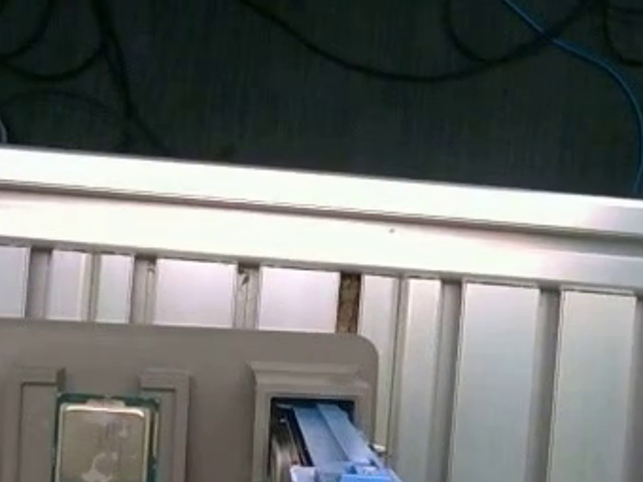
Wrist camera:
Of point (280, 447) and point (180, 14), the more distant from the viewpoint is point (180, 14).
Between point (462, 322) and point (324, 125), the one that comes first in depth is point (462, 322).
Seen from the camera, point (488, 305) lies at a depth of 29.5 cm.
Seen from the camera, point (422, 244) lies at a depth of 29.4 cm.
Point (488, 305) and point (462, 322) are 1.2 cm apart.
